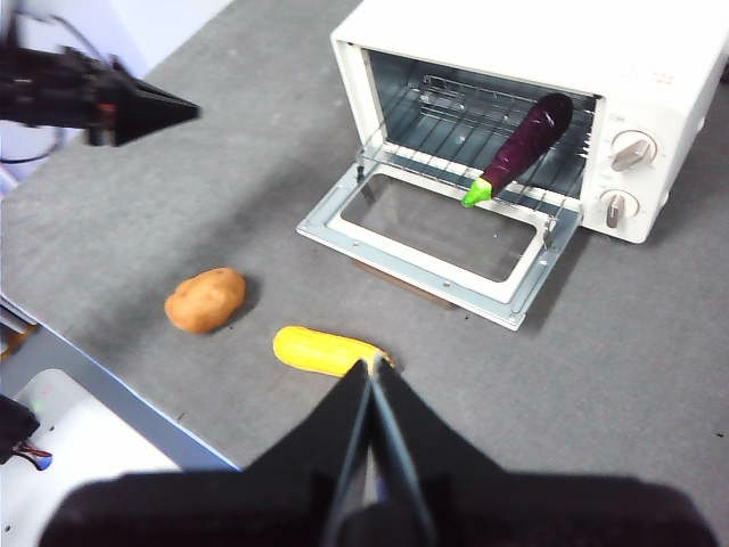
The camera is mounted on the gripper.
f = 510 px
Input: Range to the eggplant at pixel 518,150? (Unit: cm) Number only.
Output: 53.3
Input: What distance is there between the yellow corn cob at pixel 324,348 and the round orange-brown vegetable at pixel 205,300? (Unit: cm) Number only.
Output: 15.6
Input: In terms of depth, which comes first from the camera: the open door at pixel 439,233 or the cream-white oven at pixel 638,67?
Output: cream-white oven
Input: which of the round orange-brown vegetable at pixel 205,300 and pixel 650,35 does the camera see from farther away
Output: round orange-brown vegetable at pixel 205,300
Input: So how far away from us is pixel 390,202 in this picture? (Unit: cm) Number only.
Output: 68.2
Input: From this vantage point, how far off is the yellow corn cob at pixel 324,348? (Unit: cm) Number only.
Output: 53.3
Input: I'm trying to tell which is farther from the camera, pixel 441,429 or pixel 596,91.
Output: pixel 596,91
